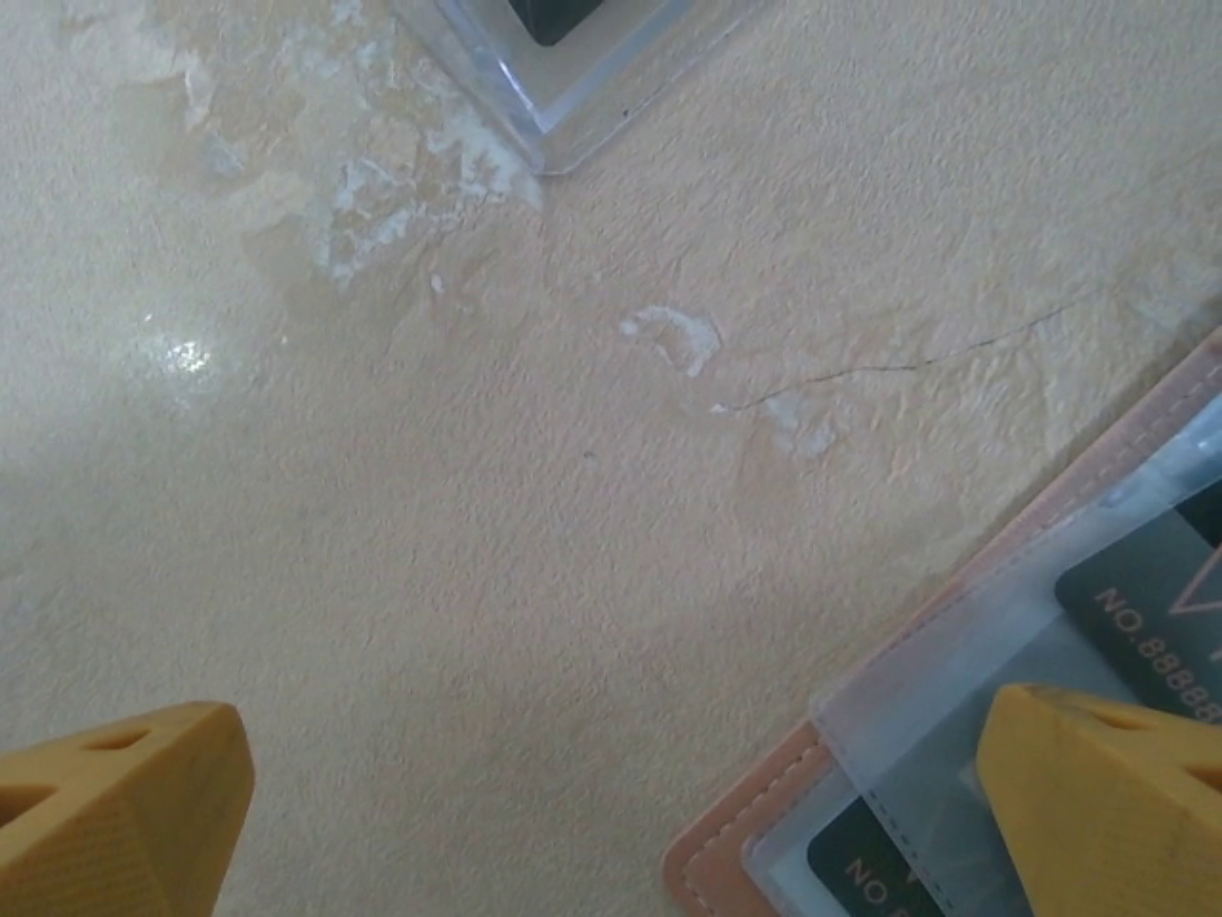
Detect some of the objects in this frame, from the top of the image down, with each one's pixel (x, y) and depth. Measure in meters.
clear plastic card sleeve: [558, 79], 0.117 m
black card: [1150, 600], 0.090 m
clear plastic card sleeve: [1114, 600], 0.092 m
black card: [854, 856], 0.097 m
pink leather card holder: [703, 872], 0.103 m

